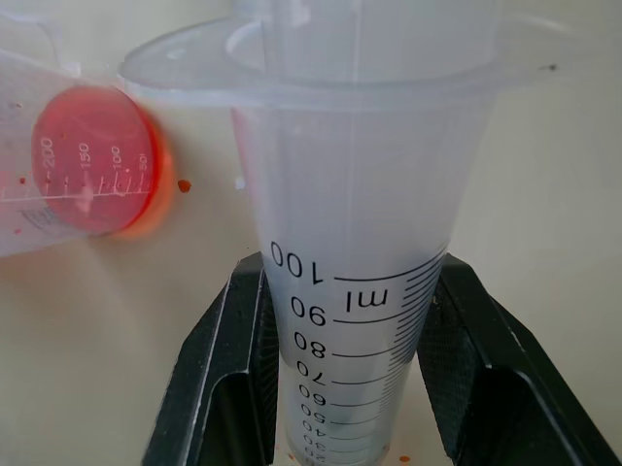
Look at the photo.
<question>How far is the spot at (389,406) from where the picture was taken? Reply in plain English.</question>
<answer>Around 85 mm.</answer>
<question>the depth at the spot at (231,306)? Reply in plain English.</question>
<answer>Roughly 65 mm from the viewpoint.</answer>
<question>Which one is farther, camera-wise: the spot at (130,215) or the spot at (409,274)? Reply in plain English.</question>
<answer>Farther: the spot at (130,215)</answer>
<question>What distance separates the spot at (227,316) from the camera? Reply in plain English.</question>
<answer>64 mm from the camera.</answer>
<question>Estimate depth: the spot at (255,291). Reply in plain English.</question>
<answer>About 68 mm.</answer>
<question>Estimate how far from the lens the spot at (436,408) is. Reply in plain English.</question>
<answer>72 mm from the camera.</answer>
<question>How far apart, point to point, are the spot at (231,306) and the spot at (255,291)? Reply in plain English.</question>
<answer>~5 mm</answer>
